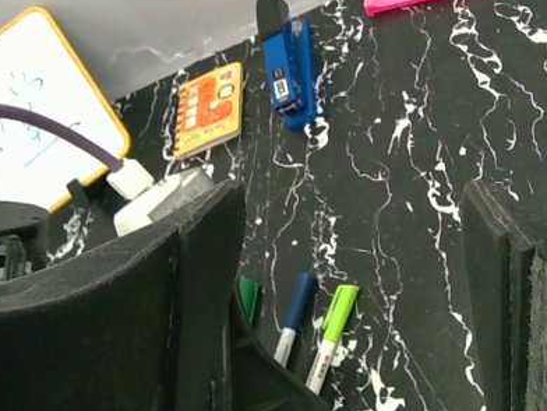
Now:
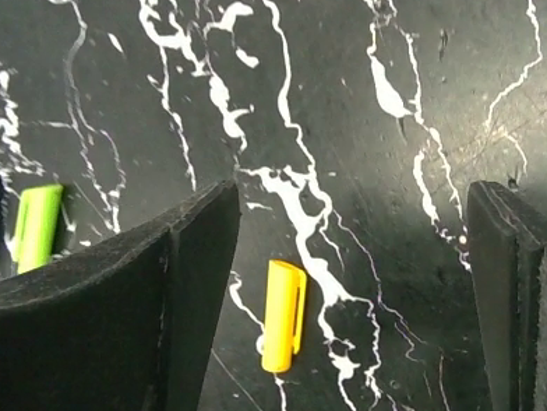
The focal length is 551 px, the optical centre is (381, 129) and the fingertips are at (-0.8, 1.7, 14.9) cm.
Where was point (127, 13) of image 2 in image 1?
[420, 190]
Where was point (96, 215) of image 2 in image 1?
[378, 310]
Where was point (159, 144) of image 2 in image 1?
[429, 269]
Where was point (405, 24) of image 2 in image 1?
out of view
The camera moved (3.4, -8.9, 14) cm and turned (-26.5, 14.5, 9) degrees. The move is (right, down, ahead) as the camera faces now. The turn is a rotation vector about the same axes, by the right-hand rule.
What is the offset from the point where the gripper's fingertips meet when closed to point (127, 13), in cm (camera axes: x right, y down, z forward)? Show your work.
In image 1: (420, 190)
Lens distortion: small
Without the rotation = (420, 190) rotated by (26.5, -14.5, -9) degrees = (264, -71)
Parallax in x = 264 - 127 = 137 px
Pixels from centre = 264 - 381 = -117 px
Depth = (focal length * move right - pixels from centre * move ahead) / parallax = (551 * 3.4 - (-117) * 14) / 137 = (1873.4 - (-1638)) / 137 = 3511.4 / 137 = 25.6 cm
Right of the camera = (x - centre x) * depth / focal length = (127 - 381) * 25.6 / 551 = -11.8 cm
Down from the camera = (y - centre y) * depth / focal length = (13 - 129) * 25.6 / 551 = -5.4 cm
Offset = (right, down, depth) - fingertips = (-11.8, -5.4, 25.6) - (-0.8, 1.7, 14.9) = (-11.0, -7.1, 10.7) cm
Would the fingertips close on that exact spot? no
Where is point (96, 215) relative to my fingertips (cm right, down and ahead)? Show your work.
In image 1: (378, 310)
Lens distortion: small
Without the rotation = (378, 310) rotated by (26.5, -14.5, -9) degrees = (245, 59)
Parallax in y = 59 - 215 = -156 px
Pixels from centre = 59 - 129 = -70 px
Depth = (focal length * move down - pixels from centre * move ahead) / parallax = (551 * (-8.9) - (-70) * 14) / (-156) = (-4903.9 - (-980)) / (-156) = -3923.9 / (-156) = 25.2 cm
Right of the camera = (x - centre x) * depth / focal length = (96 - 381) * 25.2 / 551 = -13.0 cm
Down from the camera = (y - centre y) * depth / focal length = (215 - 129) * 25.2 / 551 = 3.9 cm
Offset = (right, down, depth) - fingertips = (-13.0, 3.9, 25.2) - (-0.8, 1.7, 14.9) = (-12.2, 2.2, 10.3) cm
Would the fingertips close on that exact spot? no
